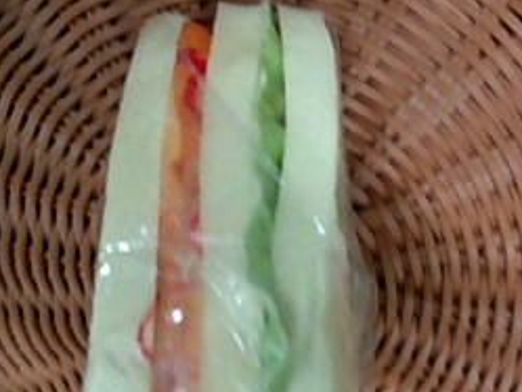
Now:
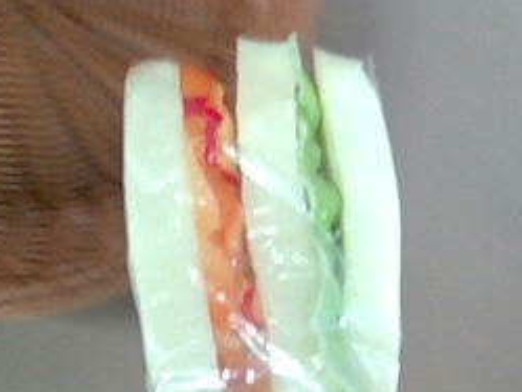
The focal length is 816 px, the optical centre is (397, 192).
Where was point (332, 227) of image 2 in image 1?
moved
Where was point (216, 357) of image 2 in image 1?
moved
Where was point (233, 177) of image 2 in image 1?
moved
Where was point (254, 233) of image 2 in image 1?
moved
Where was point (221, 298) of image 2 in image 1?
moved
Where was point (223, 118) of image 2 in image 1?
moved
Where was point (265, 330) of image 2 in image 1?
moved
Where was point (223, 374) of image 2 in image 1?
moved
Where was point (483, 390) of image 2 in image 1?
out of view
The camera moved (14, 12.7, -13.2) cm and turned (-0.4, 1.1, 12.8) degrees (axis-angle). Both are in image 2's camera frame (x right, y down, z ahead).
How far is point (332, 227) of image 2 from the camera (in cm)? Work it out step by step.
Same point in image 1: it moved, so can't triangulate
Depth by eye ≈ 13.5 cm
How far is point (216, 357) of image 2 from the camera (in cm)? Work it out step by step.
Same point in image 1: it moved, so can't triangulate
Depth by eye ≈ 12.5 cm
